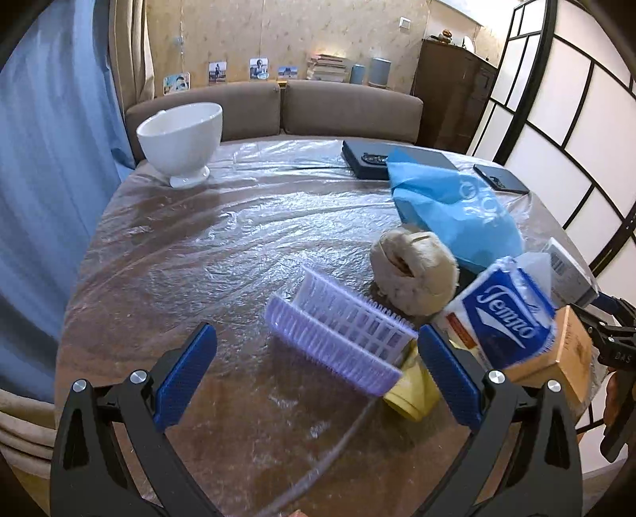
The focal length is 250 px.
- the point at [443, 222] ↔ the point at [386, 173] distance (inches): 5
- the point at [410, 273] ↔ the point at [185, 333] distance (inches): 5
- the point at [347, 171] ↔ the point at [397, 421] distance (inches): 9
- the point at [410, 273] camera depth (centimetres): 13
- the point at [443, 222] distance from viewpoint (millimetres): 140
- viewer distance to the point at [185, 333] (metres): 0.13
